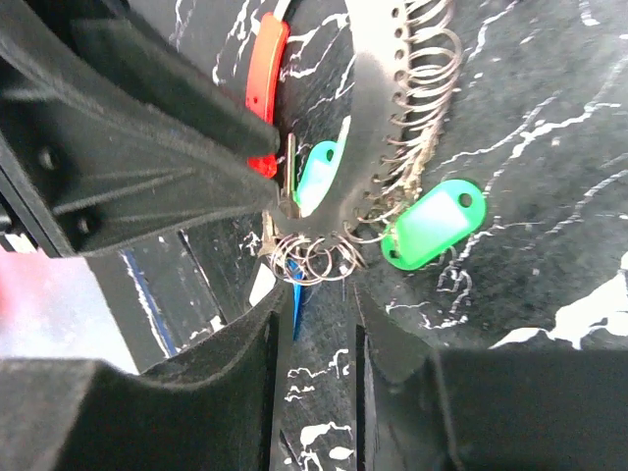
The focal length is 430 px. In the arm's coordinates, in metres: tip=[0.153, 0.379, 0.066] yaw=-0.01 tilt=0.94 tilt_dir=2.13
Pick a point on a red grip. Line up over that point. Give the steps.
Red grip: at (265, 61)
Where the gripper would land: (388, 267)
Error right in the image: about -0.064 m
Error up in the image: about 0.096 m
Image right, in the arm's axes = (cos(yaw), sin(yaw)) = (cos(-0.01), sin(-0.01)) = (1.000, -0.010)
Image up, in the arm's axes = (-sin(yaw), cos(yaw)) = (0.010, 1.000)
Move = error right * image right + error up * image up = -0.064 * (1.000, -0.010) + 0.096 * (0.010, 1.000) = (-0.063, 0.097) m
Target = tip + move = (0.153, 0.379) + (-0.063, 0.097) = (0.090, 0.476) m
Length of the move = sqrt((-0.063)^2 + 0.097^2) = 0.116 m
Lined up already (within 0.02 m)? 0.116 >= 0.02, so no
